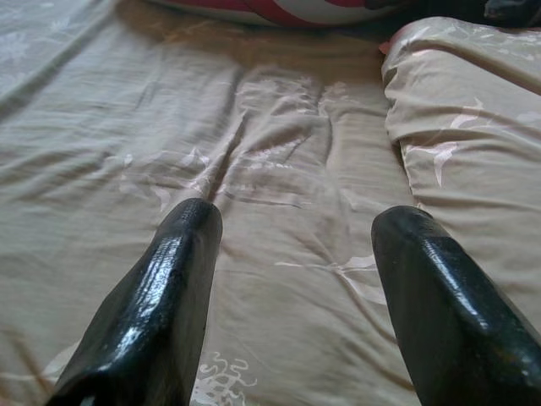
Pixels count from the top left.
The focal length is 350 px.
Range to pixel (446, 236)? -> 0.079m.
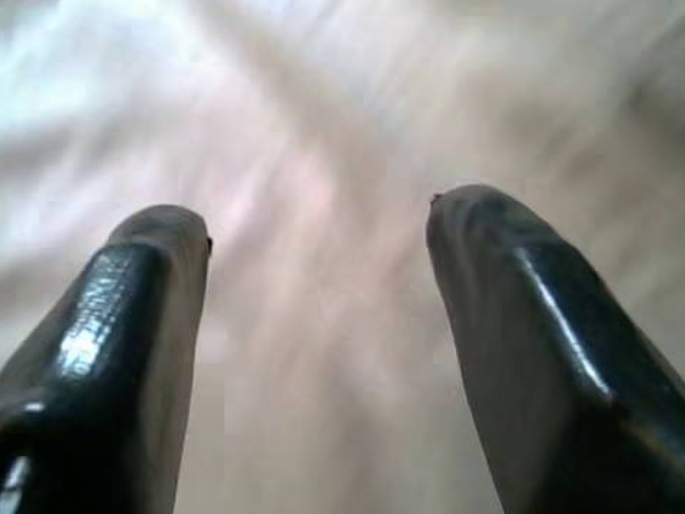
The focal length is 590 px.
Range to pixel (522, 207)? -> 0.084m.
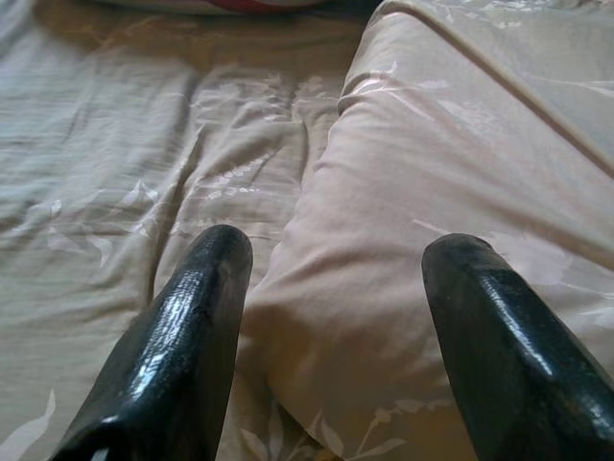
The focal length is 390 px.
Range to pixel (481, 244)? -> 0.094m.
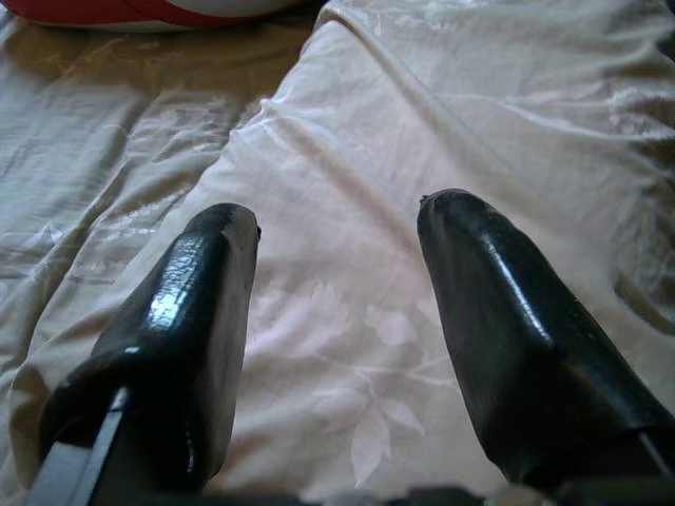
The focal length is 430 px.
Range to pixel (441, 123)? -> 0.327m.
